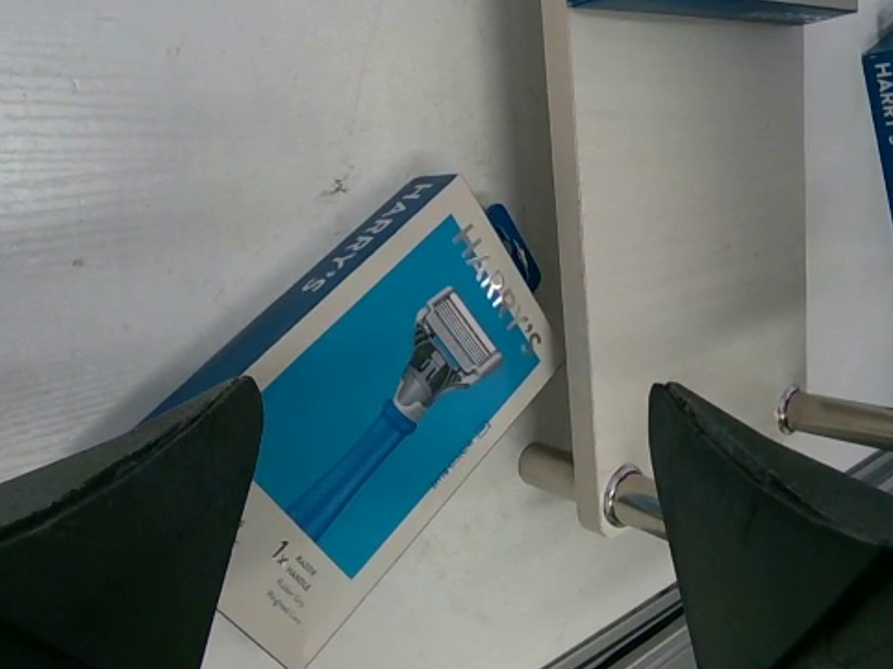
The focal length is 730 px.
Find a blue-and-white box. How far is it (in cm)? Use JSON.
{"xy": [404, 353], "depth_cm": 30.4}
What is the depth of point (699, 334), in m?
0.383
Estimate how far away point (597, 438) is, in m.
0.340
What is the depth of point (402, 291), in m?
0.301
